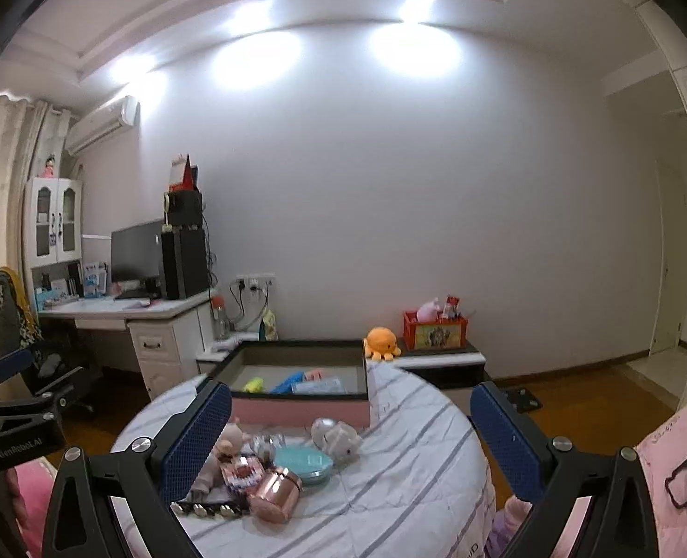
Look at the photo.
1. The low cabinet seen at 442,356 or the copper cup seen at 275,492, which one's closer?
The copper cup.
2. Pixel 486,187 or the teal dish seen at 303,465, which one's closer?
The teal dish seen at 303,465.
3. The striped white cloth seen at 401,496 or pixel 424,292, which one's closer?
The striped white cloth seen at 401,496.
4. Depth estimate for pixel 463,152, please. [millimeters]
1504 millimeters.
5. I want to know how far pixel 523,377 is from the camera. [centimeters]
164.7 centimeters.
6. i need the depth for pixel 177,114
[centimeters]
152.7 centimeters.
